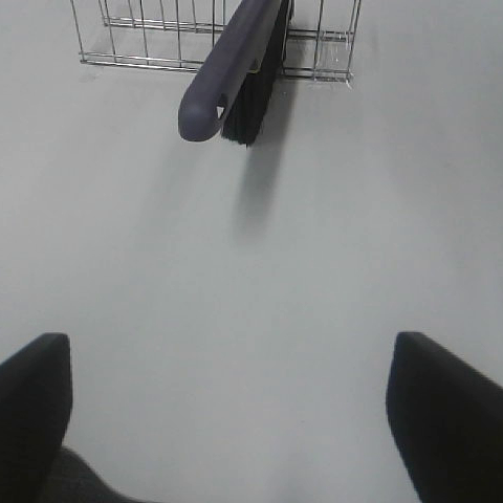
[request] Work out how much the end effector should move sideways and vertically to point at the brush at pixel (240, 63). Give it in cm. Count right and up as positive.
[reply] [1.3, 5.2]
[request] How much more forward travel do the fingers need to be level with the brush at pixel (240, 63) in cm?
[reply] 28.6
